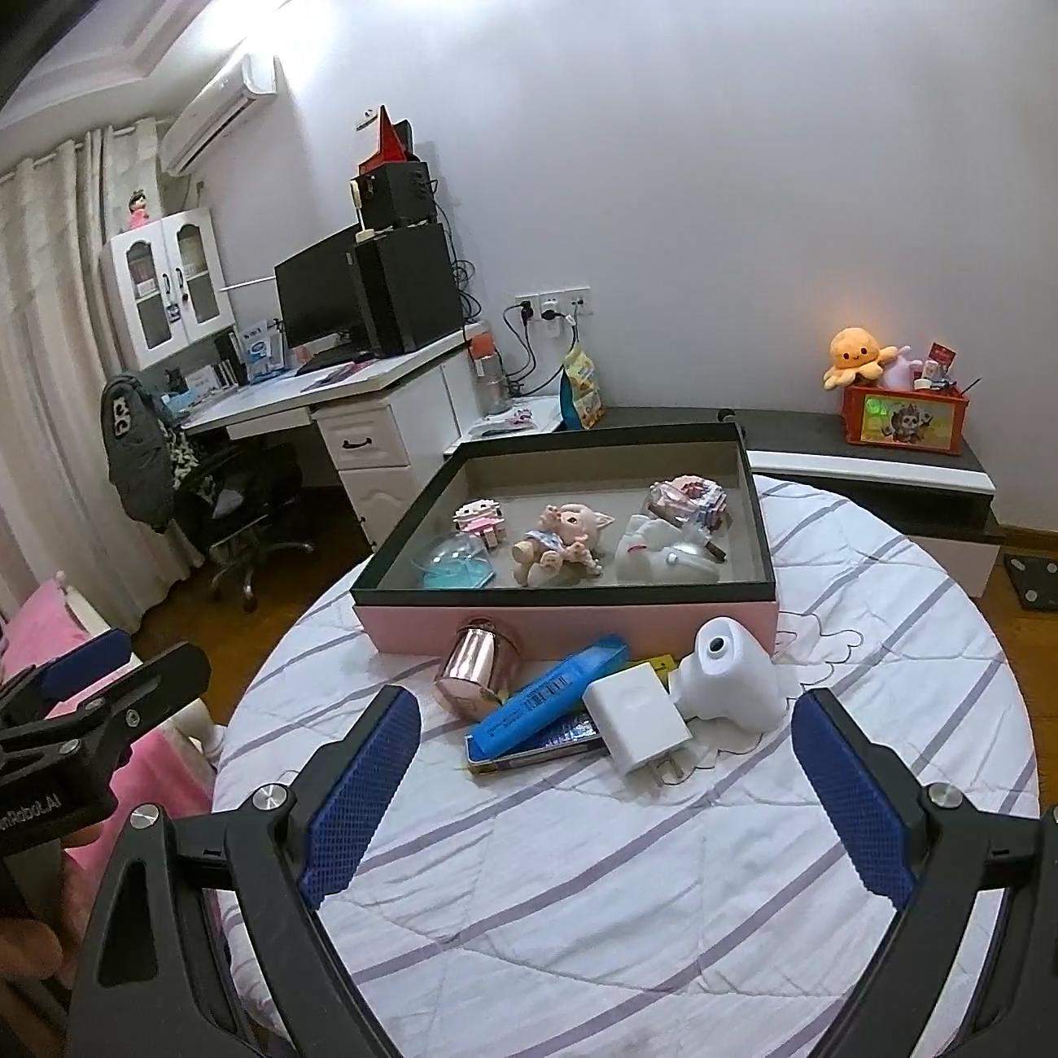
From the camera's view, does the white charger sit to the right or to the left of the rose-gold cylinder?
Answer: right
Would a person carrying the low cabinet near column 872, row 472 over to the rose-gold cylinder have to move it toward the right or the left side of the photo?
Answer: left
The white charger doesn't move, so does the low cabinet near column 872, row 472 have to travel farther from the camera or closer to the camera to get to it?
Answer: closer
In screen terms, is the orange toy bin near column 905, row 419 up or down from the rose-gold cylinder?
Answer: up
